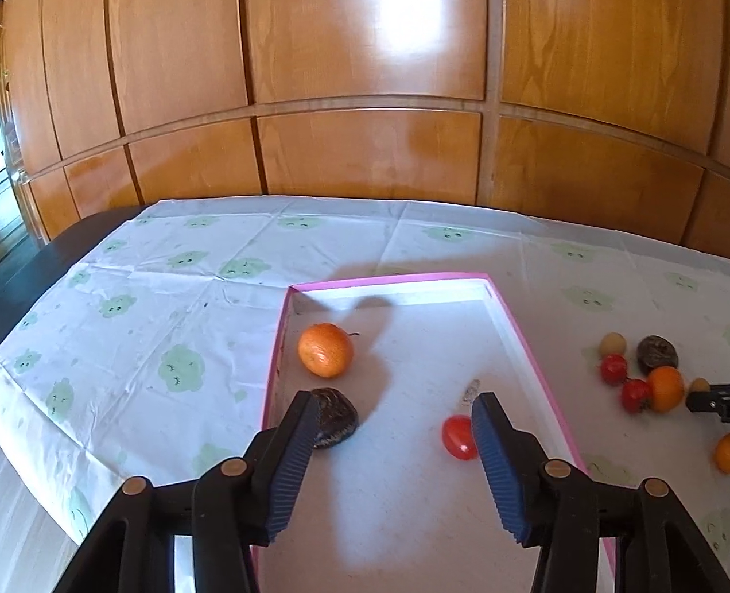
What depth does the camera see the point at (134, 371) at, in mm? 286 millimetres
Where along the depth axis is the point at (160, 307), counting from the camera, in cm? 36.1 centimetres
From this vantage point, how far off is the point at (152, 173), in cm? 65.6 centimetres
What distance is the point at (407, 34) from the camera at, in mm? 389 millimetres
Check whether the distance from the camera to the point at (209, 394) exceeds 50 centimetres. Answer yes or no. No
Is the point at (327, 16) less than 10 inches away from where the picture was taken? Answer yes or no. No
